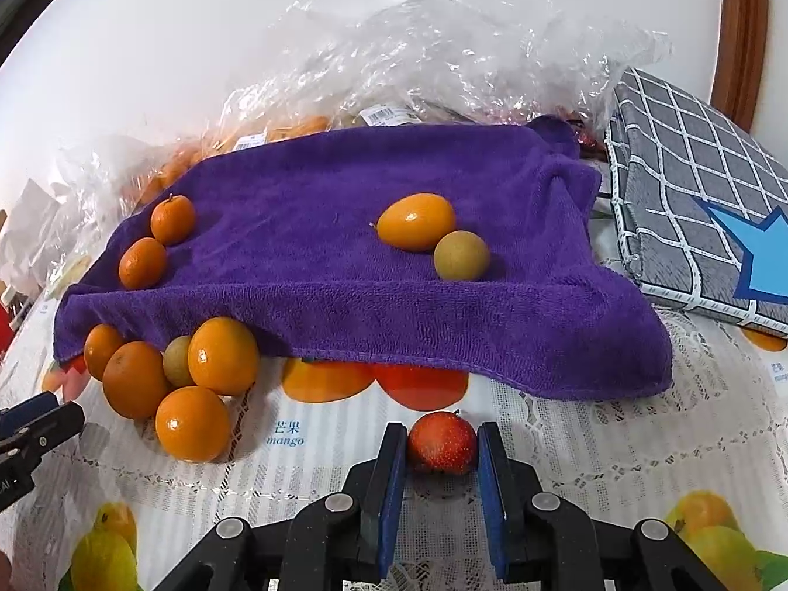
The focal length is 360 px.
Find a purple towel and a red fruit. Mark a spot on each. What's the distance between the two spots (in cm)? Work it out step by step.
Purple towel: at (283, 254), depth ≈ 20.2 cm
Red fruit: at (442, 441), depth ≈ 10.9 cm
Gap across the image ≈ 12.9 cm
Depth gap = 20.2 - 10.9 = 9.3 cm
Straight-line distance = √(gap across the image² + depth gap²) = √(12.9² + 9.3²) = 15.9 cm
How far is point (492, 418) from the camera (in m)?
0.134
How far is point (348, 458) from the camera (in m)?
0.126
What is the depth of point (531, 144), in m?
0.235
